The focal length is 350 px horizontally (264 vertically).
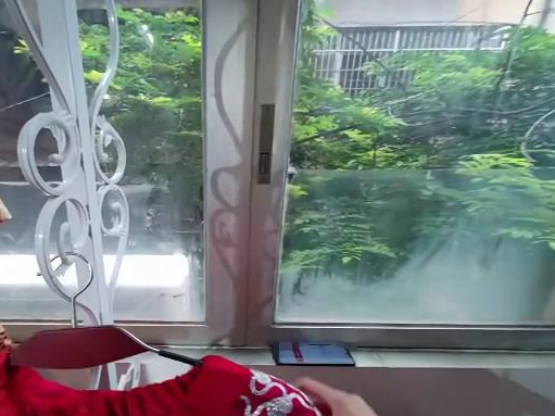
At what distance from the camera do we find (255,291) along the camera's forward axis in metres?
0.755

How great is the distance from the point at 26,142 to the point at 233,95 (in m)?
0.447

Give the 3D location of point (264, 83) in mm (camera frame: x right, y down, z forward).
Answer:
(-28, -279, 627)

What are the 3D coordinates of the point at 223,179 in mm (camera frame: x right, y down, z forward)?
(-106, -71, 662)

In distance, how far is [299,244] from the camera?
8.758 ft

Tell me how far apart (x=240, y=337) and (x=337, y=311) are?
23.5 cm

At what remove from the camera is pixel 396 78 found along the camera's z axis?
6.050 m

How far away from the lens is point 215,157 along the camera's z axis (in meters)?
0.648

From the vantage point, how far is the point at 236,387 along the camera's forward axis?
27.5 centimetres

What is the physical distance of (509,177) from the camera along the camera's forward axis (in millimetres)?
2119

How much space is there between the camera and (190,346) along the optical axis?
0.770 metres

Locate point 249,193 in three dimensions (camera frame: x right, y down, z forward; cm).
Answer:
(-5.9, -3.6, 67.9)

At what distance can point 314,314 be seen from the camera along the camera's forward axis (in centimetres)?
80.4

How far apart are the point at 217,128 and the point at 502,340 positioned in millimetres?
921

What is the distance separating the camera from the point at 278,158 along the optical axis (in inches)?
26.51
